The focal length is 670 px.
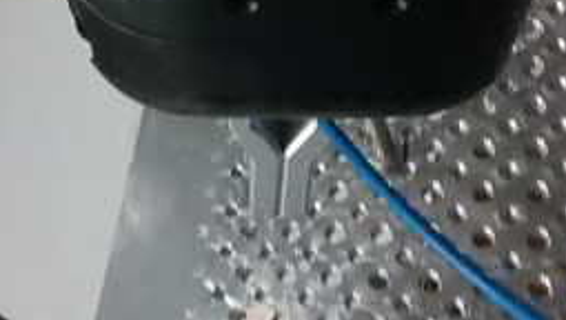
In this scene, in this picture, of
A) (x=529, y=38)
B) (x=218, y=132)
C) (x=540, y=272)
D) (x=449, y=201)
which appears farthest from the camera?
(x=218, y=132)

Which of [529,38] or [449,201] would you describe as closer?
[449,201]

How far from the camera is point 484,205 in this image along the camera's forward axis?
11.10 inches

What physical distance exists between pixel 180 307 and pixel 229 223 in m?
0.044

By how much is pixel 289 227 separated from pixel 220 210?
0.115ft

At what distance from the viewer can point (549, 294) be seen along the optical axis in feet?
0.860

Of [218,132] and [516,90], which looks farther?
[218,132]

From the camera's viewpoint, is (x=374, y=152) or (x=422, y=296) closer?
(x=422, y=296)

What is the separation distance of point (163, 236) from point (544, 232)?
0.543ft

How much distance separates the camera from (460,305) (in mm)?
269

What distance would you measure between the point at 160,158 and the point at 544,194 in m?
0.176

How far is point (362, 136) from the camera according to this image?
1.019 ft

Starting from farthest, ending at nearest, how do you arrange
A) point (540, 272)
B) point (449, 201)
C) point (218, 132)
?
1. point (218, 132)
2. point (449, 201)
3. point (540, 272)

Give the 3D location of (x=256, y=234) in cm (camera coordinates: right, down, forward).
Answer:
(-1.2, 3.4, 30.7)

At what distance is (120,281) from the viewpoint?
1.036 ft

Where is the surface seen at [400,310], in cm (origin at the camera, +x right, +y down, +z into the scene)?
(4.7, 6.0, 27.6)

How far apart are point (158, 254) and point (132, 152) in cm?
8.0

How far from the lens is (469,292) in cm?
27.0

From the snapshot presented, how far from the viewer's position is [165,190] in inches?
12.98

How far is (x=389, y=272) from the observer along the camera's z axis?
0.925 feet

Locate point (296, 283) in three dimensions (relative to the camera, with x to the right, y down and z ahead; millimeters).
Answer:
(6, 53, 292)

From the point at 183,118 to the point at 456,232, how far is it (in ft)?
0.481

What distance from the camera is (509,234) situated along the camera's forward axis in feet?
0.900
